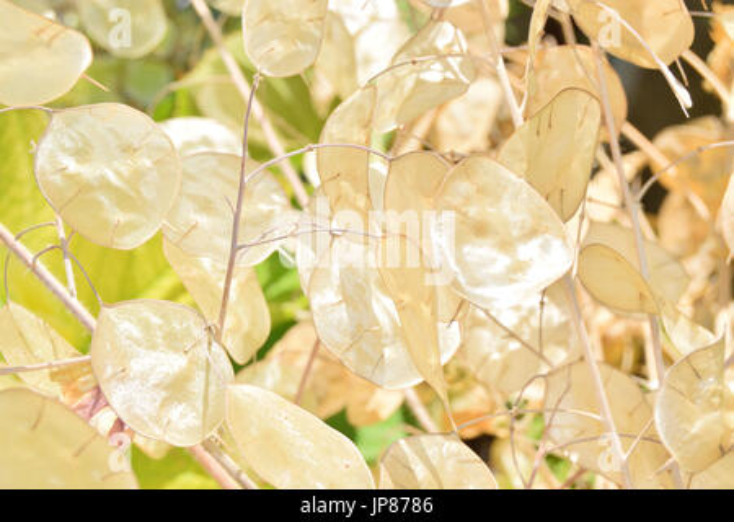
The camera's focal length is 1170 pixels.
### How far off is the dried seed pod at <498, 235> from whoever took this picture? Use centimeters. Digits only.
29.2

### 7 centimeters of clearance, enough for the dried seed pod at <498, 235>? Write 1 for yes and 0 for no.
1

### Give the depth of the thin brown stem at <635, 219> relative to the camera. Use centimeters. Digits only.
35.2

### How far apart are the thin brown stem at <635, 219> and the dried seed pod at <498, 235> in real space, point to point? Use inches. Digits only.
3.0

